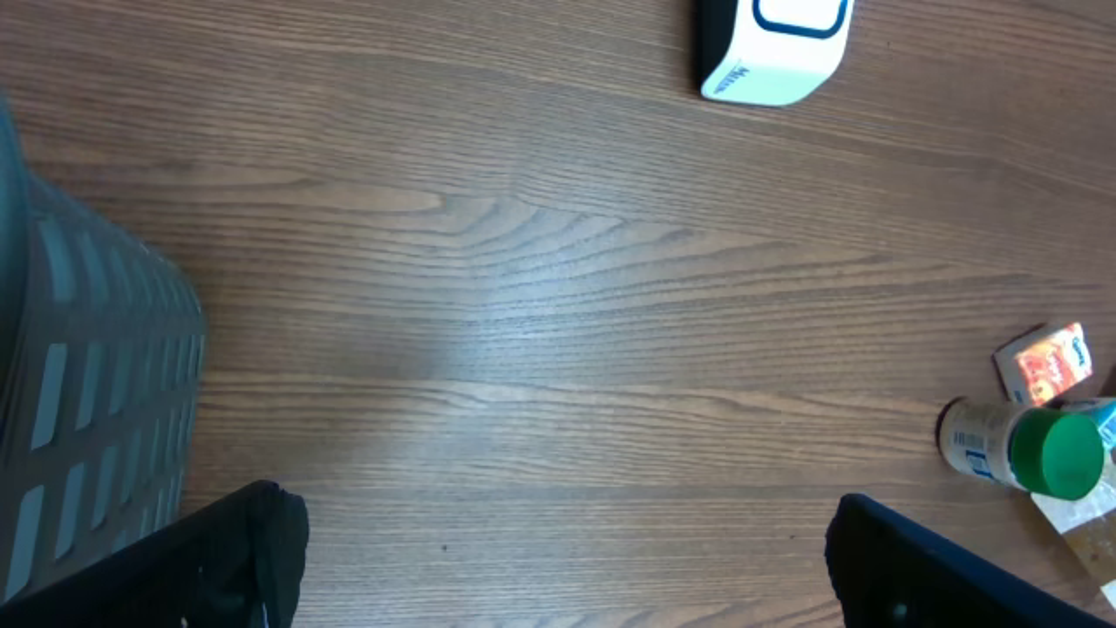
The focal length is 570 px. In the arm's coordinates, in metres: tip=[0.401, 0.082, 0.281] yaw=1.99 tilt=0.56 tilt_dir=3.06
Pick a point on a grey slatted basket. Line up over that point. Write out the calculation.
Grey slatted basket: pixel (102, 321)
Spot straight below the gripper: (431, 377)
Offset right in the picture ≈ -0.113 m
Offset up in the picture ≈ 0.033 m
Picture right, in the arm's axes = (cos(yaw), sin(yaw)) = (cos(1.99), sin(1.99)) = (-0.407, 0.913)
Picture up, in the arm's axes = (-sin(yaw), cos(yaw)) = (-0.913, -0.407)
Move = offset right · picture right + offset up · picture up = -0.113 · (-0.407, 0.913) + 0.033 · (-0.913, -0.407) = (0.016, -0.117) m
Target = tip + move = (0.401, 0.082) + (0.016, -0.117) = (0.417, -0.035) m
Distance to move = √(0.016² + (-0.117)²) = 0.118 m
Lined up to begin with (within 0.02 m)? 0.118 ≥ 0.02, so no
